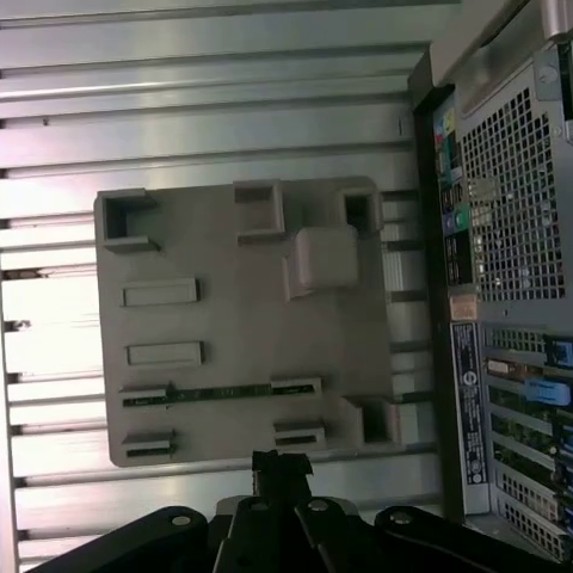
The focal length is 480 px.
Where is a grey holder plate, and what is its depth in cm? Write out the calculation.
Position in the image: (229, 336)
Endpoints: (102, 330), (387, 309)
Size in pixels = √((387 - 102)² + (330 - 309)²) = 286 px
True size ≈ 21.6 cm
Depth = focal length · true size / size in pixels = 480 · 21.6 / 286 = 36.3 cm
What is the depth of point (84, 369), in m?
0.36
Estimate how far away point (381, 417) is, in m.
0.34
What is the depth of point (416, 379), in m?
0.37
